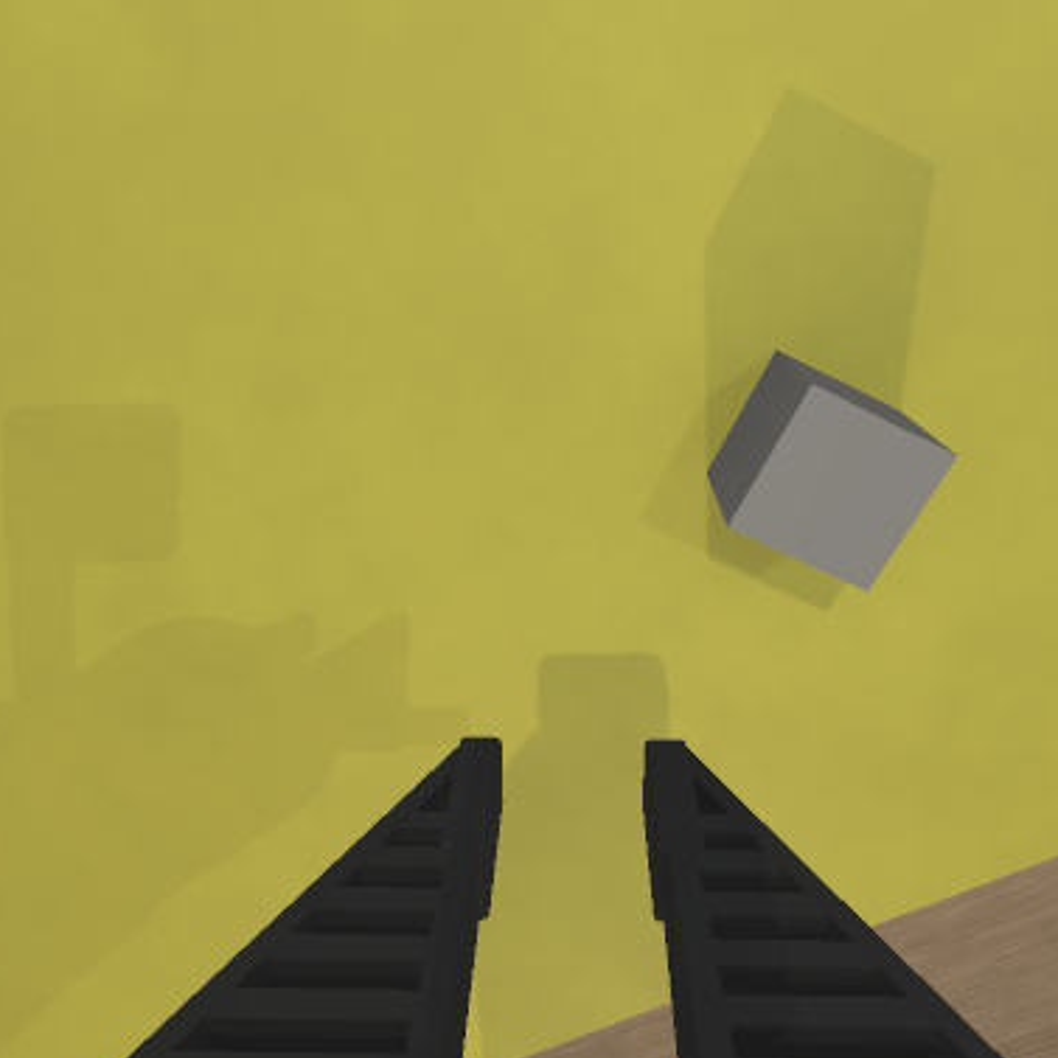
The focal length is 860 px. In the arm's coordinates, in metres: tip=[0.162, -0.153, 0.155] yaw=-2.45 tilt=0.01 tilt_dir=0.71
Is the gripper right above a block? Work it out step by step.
Block: at (826, 472)
Where the gripper would land: (579, 473)
Offset right in the image ≈ 0.053 m
Offset up in the image ≈ 0.014 m
Image right, in the arm's axes = (cos(yaw), sin(yaw)) = (cos(-2.45), sin(-2.45)) = (-0.770, -0.638)
Image up, in the arm's axes = (-sin(yaw), cos(yaw)) = (0.638, -0.770)
Move = offset right × image right + offset up × image up = 0.053 × (-0.770, -0.638) + 0.014 × (0.638, -0.770) = (-0.032, -0.045) m
Target = tip + move = (0.162, -0.153) + (-0.032, -0.045) = (0.130, -0.198) m
Length of the move = √((-0.032)² + (-0.045)²) = 0.055 m
Lined up (within 0.02 m)? 0.055 ≥ 0.02, so no
